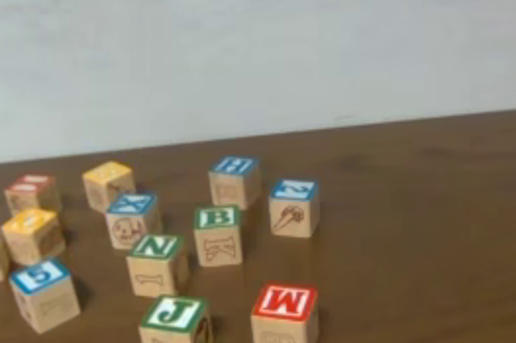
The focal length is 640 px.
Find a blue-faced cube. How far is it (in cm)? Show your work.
Pixel: (295, 198)
Opposite edges: (294, 181), (294, 236)
Size in the image = 236 - 181 = 55 px
Real size: about 3.8 cm
Distance = focal length * real size / size in the image = 640 * 3.8 / 55 = 44.2 cm
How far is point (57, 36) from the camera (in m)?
0.565
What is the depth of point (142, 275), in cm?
40.1
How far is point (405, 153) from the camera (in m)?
0.548
